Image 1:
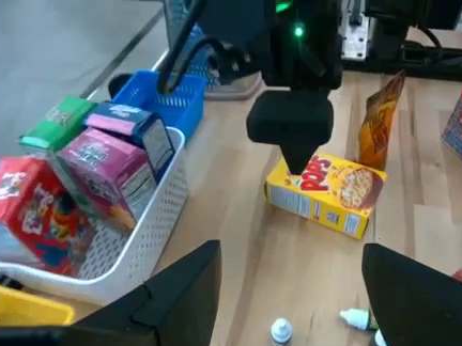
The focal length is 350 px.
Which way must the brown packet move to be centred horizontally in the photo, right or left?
Left.

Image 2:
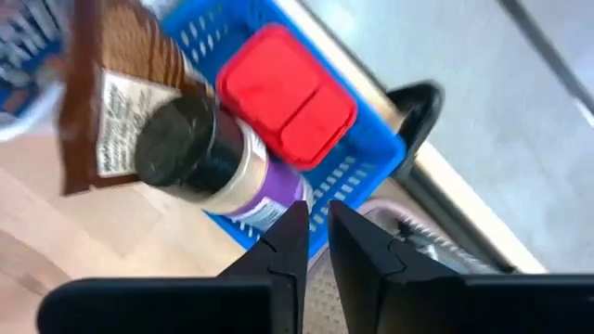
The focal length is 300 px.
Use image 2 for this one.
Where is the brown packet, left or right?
Left.

